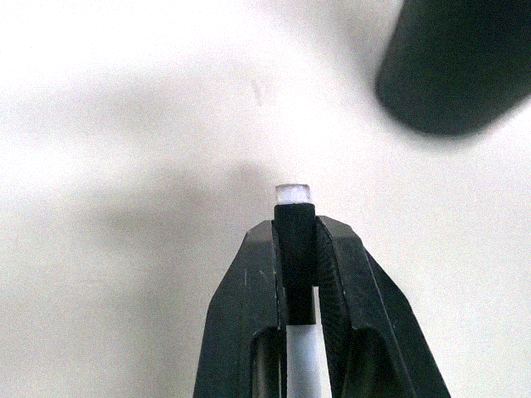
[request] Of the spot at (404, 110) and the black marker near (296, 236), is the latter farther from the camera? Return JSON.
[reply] {"estimate": false}
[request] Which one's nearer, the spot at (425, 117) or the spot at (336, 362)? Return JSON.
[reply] {"estimate": "spot at (336, 362)"}
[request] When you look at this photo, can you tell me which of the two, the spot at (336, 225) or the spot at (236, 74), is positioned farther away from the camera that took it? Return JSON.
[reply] {"estimate": "spot at (236, 74)"}
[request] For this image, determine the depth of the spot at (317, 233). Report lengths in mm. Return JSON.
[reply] {"estimate_mm": 89}
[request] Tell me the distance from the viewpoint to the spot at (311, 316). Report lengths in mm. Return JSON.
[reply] {"estimate_mm": 92}
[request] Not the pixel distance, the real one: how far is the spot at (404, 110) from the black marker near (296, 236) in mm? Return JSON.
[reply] {"estimate_mm": 89}
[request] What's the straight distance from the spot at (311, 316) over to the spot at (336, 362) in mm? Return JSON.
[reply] {"estimate_mm": 27}
